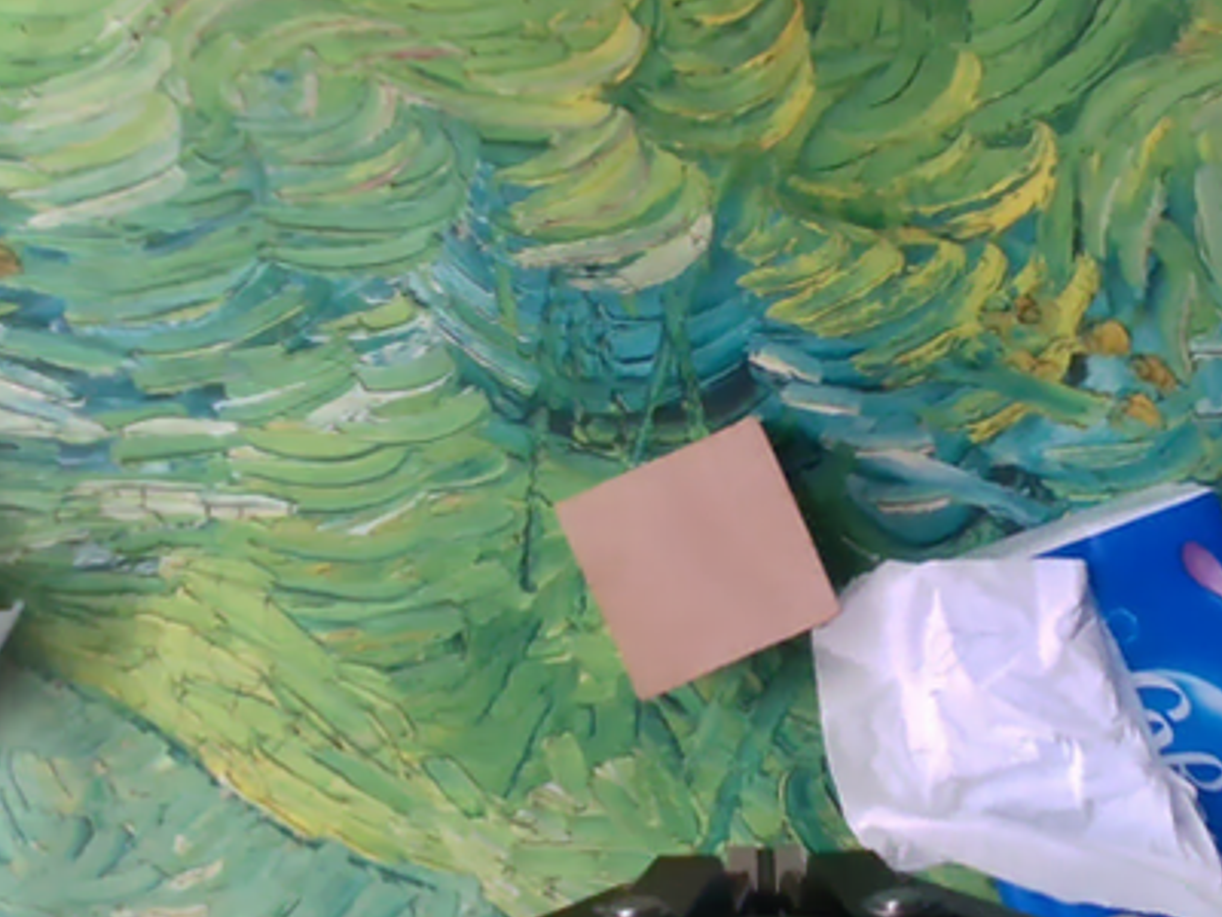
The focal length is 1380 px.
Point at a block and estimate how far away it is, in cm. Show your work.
Pixel: (691, 536)
Endpoints: (597, 604), (798, 515)
Span in pixels = √((798 - 597)² + (604 - 515)²) = 220 px
Real span ≈ 5.9 cm
Distance from the camera = focal length × real span / span in pixels = 1380 × 5.9 / 220 = 37.0 cm
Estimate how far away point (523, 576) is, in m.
0.422
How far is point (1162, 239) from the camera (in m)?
0.421
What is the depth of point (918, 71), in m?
0.419
